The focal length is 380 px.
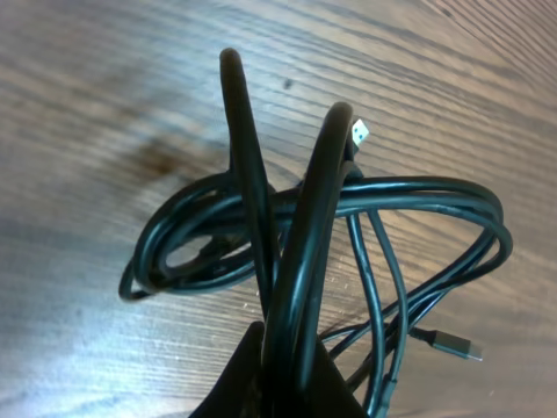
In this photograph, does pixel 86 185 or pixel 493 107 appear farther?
pixel 493 107

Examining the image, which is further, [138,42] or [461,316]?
[461,316]

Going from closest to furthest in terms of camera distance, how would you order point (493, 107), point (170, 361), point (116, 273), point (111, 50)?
point (111, 50)
point (116, 273)
point (170, 361)
point (493, 107)

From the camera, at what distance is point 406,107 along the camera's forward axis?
242 mm

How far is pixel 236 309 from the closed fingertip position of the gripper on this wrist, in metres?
0.14

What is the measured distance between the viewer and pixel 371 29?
0.22 m

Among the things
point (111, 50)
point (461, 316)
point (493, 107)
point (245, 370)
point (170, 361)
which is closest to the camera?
point (245, 370)

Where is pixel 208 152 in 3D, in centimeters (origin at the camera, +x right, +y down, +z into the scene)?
(-3.8, -3.0, 20.4)

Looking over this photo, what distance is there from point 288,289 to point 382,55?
0.648ft

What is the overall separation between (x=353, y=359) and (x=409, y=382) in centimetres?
7.0

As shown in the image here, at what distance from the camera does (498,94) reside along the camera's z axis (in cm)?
26.7

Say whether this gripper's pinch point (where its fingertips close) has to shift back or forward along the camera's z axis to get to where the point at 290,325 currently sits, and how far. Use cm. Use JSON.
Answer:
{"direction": "back", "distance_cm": 2.3}

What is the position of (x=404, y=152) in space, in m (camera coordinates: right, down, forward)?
(0.084, -0.038, 0.250)

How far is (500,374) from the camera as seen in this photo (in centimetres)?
35.8

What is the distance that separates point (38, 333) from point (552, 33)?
0.39 metres

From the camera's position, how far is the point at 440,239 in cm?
28.3

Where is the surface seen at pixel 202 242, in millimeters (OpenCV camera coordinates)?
(-43, 19, 215)

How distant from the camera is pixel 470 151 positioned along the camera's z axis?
271mm

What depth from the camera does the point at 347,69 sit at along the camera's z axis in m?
0.22

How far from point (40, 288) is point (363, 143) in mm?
197

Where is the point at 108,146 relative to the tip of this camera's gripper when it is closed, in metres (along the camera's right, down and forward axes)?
(-0.085, -0.064, 0.091)

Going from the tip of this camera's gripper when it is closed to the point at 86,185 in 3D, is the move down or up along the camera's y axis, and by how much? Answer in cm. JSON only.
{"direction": "up", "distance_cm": 4.5}

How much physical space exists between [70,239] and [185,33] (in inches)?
4.60

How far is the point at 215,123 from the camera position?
0.660 ft

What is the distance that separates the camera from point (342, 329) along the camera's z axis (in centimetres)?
27.0

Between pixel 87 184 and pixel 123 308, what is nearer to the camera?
pixel 87 184

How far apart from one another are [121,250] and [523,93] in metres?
0.30
